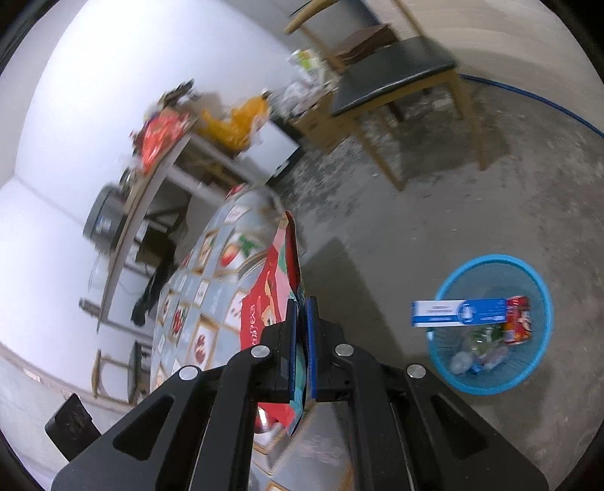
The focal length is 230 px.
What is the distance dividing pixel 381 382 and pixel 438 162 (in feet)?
3.000

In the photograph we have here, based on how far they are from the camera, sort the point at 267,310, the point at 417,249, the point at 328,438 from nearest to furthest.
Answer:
the point at 267,310 → the point at 328,438 → the point at 417,249

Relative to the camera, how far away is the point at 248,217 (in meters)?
0.528

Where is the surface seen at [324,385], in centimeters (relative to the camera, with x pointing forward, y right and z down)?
(6.1, 0.7, 4.1)

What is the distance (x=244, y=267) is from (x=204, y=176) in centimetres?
133.8

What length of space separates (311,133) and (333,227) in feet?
1.942

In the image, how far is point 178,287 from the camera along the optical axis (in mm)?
661

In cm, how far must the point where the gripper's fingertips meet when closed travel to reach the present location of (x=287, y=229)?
5.8

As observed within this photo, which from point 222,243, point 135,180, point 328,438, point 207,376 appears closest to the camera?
point 207,376

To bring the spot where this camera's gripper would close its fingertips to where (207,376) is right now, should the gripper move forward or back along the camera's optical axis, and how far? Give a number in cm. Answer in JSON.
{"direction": "back", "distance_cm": 6.4}

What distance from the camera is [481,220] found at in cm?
53.5

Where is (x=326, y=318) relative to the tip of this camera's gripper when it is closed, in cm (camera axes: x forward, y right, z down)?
(68.2, 9.8, 21.1)

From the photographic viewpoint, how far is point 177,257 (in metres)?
1.221

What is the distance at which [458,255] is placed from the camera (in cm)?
56.0

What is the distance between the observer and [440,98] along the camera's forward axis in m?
0.808

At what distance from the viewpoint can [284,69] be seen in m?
1.501

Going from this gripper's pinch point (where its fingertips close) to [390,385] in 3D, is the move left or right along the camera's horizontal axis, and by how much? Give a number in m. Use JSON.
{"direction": "right", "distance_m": 0.028}

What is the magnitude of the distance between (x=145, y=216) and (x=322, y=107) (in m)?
1.593

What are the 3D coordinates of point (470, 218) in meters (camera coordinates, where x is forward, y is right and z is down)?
(0.567, 0.523, -0.095)

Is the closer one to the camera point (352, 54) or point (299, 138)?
point (352, 54)

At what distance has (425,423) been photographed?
0.130 ft

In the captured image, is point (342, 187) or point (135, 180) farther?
point (342, 187)

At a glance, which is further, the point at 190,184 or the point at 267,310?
the point at 190,184

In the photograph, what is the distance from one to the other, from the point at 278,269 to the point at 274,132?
149.2 cm

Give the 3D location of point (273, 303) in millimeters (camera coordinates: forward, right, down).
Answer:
(141, -16, 33)

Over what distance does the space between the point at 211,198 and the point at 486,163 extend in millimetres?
983

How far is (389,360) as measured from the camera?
0.579 meters
